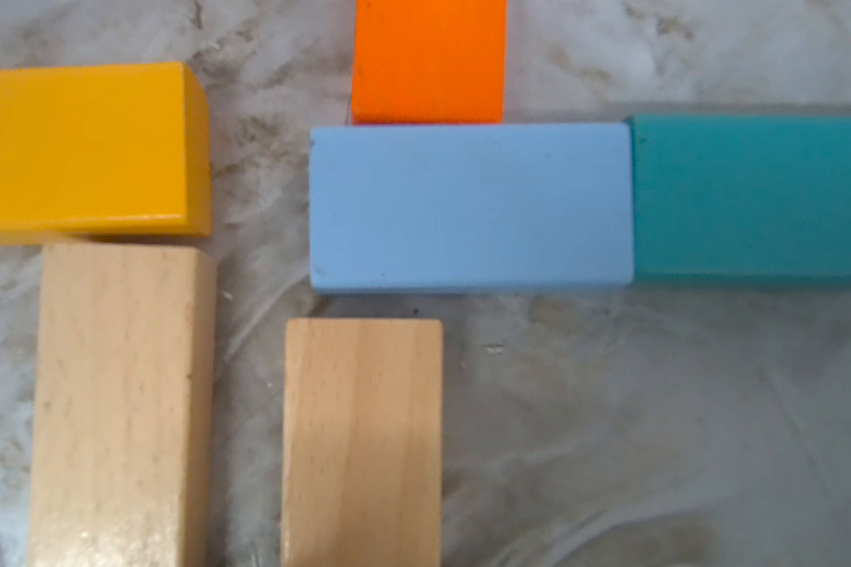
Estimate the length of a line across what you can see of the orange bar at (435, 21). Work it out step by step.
Actual span ≈ 2.8 cm
Edges: (356, 19), (505, 24)
Apparent span = √((505 − 356)² + (24 − 19)²) = 149 px
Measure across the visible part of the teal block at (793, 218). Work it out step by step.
Actual span ≈ 2.9 cm
Edges: (793, 284), (795, 117)
Apparent span = √((795 − 793)² + (284 − 117)²) = 167 px
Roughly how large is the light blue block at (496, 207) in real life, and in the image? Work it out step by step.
Actual span ≈ 5.9 cm
Edges: (309, 210), (632, 206)
Apparent span = √((632 − 309)² + (210 − 206)²) = 323 px
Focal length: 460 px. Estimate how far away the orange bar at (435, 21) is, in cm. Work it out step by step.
Distance from the camera = focal length × actual span / apparent span = 460 × 2.8 / 149 = 8.6 cm
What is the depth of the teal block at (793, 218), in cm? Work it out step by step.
Distance from the camera = focal length × actual span / apparent span = 460 × 2.9 / 167 = 8.0 cm
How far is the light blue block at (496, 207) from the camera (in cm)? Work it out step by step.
Distance from the camera = focal length × actual span / apparent span = 460 × 5.9 / 323 = 8.4 cm
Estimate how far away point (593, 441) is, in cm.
9.9
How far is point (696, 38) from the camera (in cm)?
10.2
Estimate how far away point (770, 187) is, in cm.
8.6
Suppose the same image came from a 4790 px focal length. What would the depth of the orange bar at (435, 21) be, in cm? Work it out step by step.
Distance from the camera = focal length × actual span / apparent span = 4790 × 2.8 / 149 = 90.0 cm
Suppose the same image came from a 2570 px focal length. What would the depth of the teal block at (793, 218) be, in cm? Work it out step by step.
Distance from the camera = focal length × actual span / apparent span = 2570 × 2.9 / 167 = 44.6 cm
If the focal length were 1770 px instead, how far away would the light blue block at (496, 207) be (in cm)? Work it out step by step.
Distance from the camera = focal length × actual span / apparent span = 1770 × 5.9 / 323 = 32.3 cm
